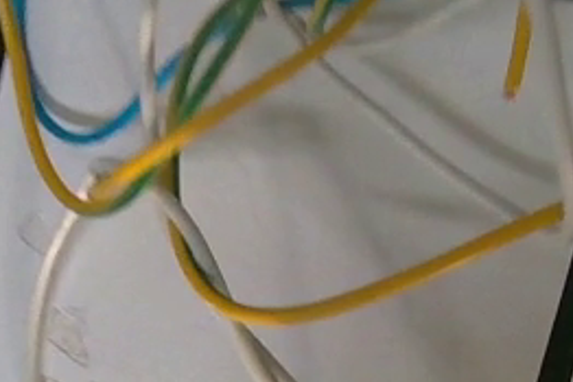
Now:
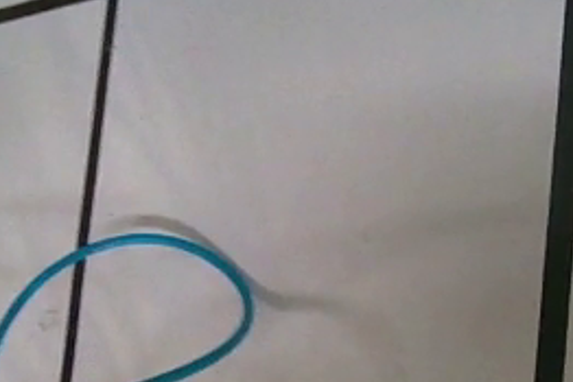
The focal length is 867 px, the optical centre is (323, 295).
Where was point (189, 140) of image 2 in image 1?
out of view
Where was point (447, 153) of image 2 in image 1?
out of view
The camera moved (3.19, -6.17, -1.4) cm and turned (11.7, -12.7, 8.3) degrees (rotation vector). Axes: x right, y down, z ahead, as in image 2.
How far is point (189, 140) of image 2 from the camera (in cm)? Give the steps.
In image 1: out of view, so can't triangulate
Depth by eye ~ 15.9 cm
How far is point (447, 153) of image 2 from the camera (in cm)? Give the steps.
In image 1: out of view, so can't triangulate
Depth by eye ~ 12.6 cm
